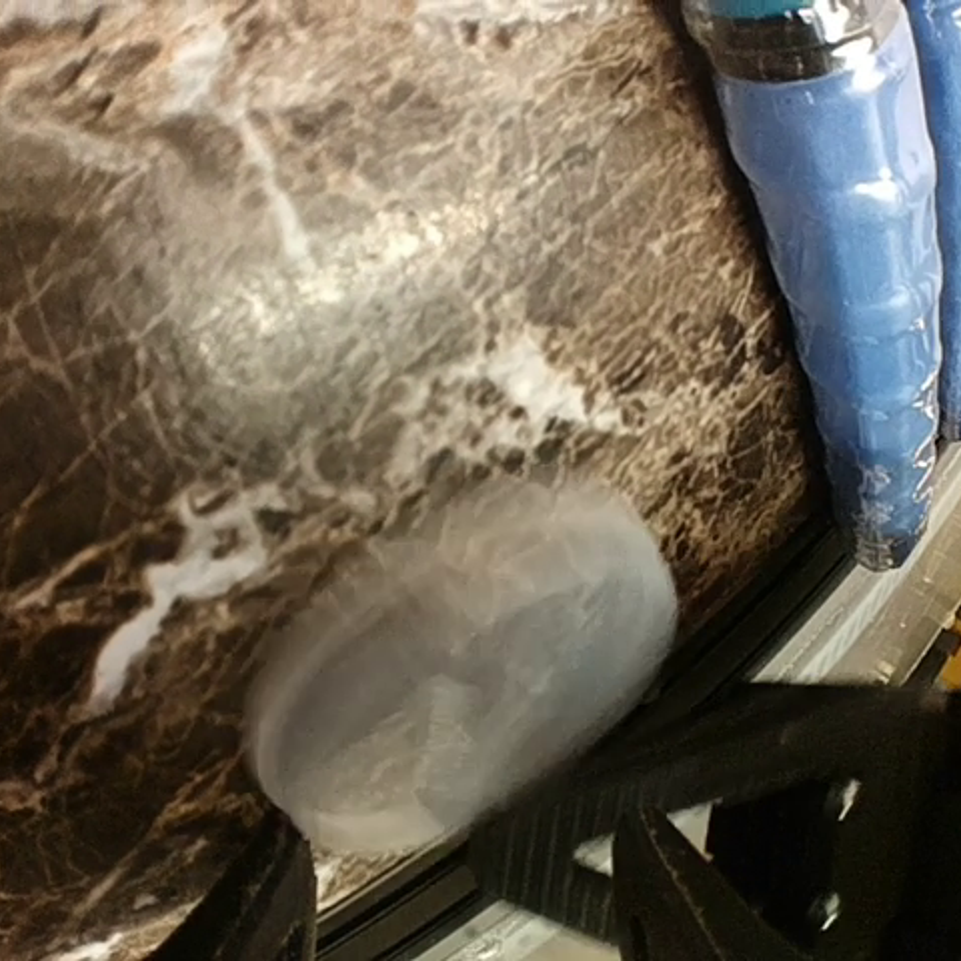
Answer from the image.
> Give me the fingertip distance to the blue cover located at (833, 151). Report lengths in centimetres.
10.3 cm
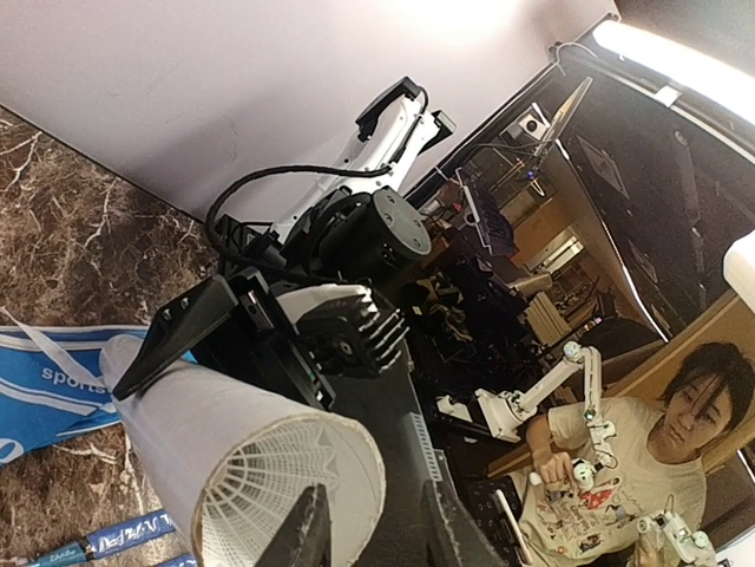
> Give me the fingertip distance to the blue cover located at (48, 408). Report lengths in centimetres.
39.1 cm
